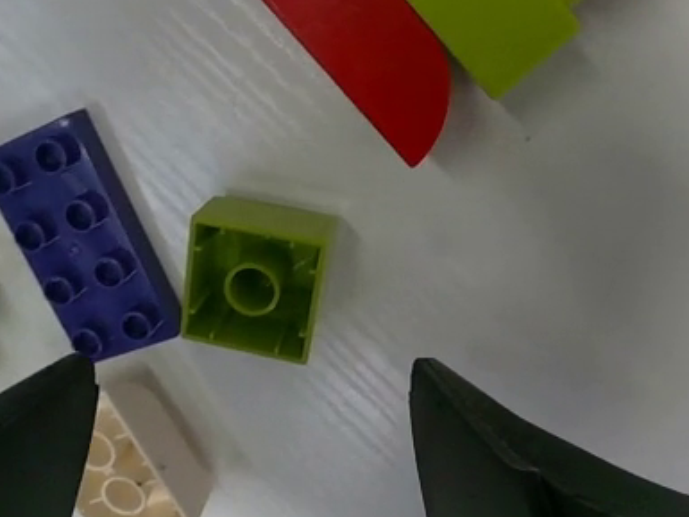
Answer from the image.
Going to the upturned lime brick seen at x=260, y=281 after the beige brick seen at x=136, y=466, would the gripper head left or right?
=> Right.
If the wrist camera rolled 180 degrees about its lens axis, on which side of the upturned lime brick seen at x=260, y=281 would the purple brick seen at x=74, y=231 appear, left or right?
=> Right.
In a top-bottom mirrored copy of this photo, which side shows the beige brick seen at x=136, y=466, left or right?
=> Left.
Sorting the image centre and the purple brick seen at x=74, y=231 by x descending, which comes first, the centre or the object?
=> The centre.
